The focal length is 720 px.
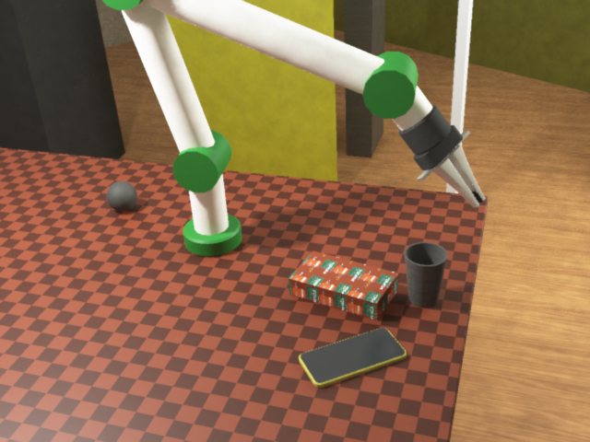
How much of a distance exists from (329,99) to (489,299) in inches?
36.99

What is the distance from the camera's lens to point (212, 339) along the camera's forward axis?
1.126 m

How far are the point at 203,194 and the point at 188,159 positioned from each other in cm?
7.8

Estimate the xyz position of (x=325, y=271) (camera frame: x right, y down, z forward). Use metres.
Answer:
(0.052, 0.084, 1.204)

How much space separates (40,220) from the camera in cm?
146.9

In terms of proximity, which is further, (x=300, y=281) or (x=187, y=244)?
(x=187, y=244)

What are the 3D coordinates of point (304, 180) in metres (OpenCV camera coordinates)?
(0.021, -0.089, 1.558)

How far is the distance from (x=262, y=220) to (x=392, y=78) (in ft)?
1.441

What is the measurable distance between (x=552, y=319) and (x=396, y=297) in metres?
1.201

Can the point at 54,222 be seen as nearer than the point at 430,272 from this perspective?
No

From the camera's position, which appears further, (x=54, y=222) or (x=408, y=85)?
(x=54, y=222)

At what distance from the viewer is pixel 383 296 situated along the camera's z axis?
1.147 metres

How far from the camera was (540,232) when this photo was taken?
2.615 m

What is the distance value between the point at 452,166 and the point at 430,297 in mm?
220

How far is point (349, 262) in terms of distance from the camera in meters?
1.221

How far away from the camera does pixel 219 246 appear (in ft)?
4.302

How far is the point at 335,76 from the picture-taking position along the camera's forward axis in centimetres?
113.7

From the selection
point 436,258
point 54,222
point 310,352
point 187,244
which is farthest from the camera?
point 54,222

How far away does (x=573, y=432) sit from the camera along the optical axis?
1825 millimetres

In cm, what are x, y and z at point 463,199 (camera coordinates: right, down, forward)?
(34.1, -4.4, 145.3)

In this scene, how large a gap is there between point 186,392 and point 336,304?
0.286 metres

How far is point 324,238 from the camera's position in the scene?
1357 millimetres

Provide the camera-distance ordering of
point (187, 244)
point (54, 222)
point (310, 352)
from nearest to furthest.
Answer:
point (310, 352), point (187, 244), point (54, 222)
